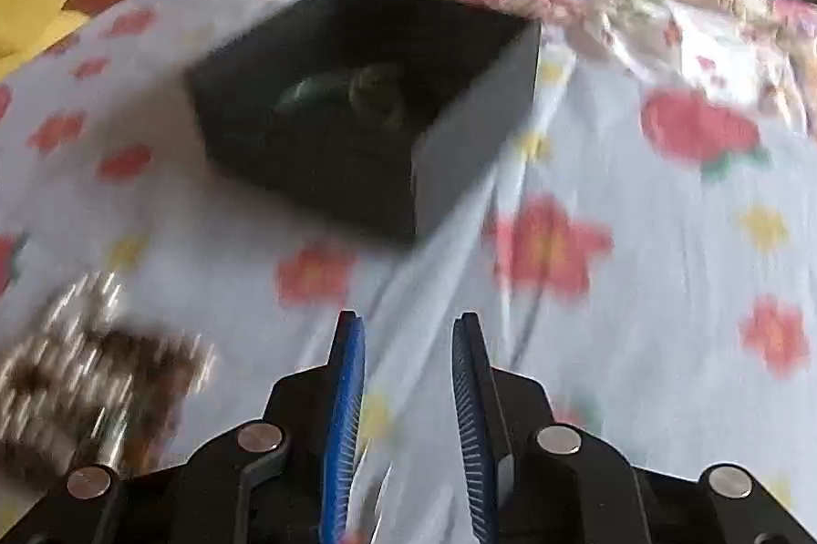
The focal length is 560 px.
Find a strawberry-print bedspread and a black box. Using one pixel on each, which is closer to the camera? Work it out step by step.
Strawberry-print bedspread: pixel (712, 283), depth ≈ 21.1 cm
Black box: pixel (367, 102), depth ≈ 28.2 cm
Comparison: 21.1 < 28.2
Closer to the camera: strawberry-print bedspread
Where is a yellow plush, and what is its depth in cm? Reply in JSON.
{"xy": [24, 15], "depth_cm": 56.7}
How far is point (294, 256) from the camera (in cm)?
23.1
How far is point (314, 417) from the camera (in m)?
0.08
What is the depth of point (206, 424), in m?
0.17
